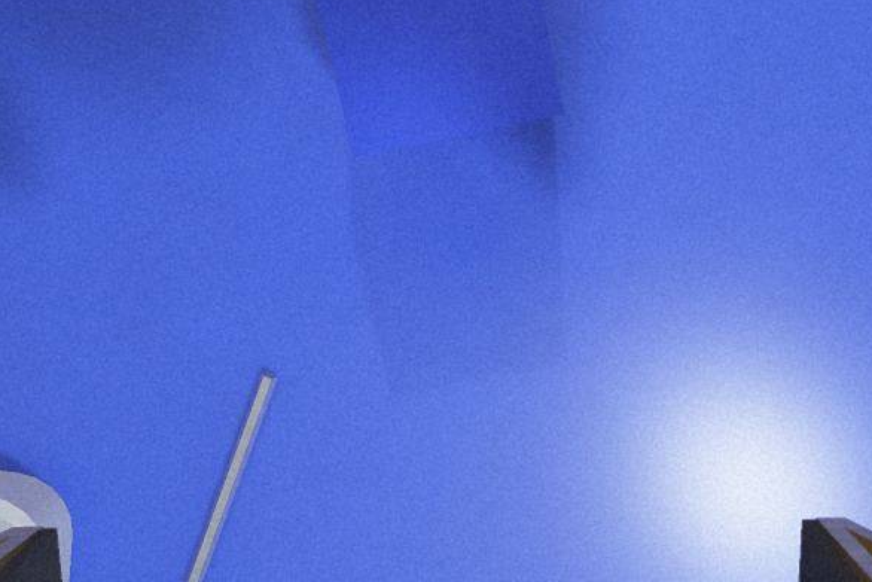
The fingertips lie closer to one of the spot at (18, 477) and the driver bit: the driver bit.
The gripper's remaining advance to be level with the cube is 53mm.
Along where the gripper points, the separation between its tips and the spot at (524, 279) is 91mm.
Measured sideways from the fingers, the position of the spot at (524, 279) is 15mm right.
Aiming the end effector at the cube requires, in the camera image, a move up.
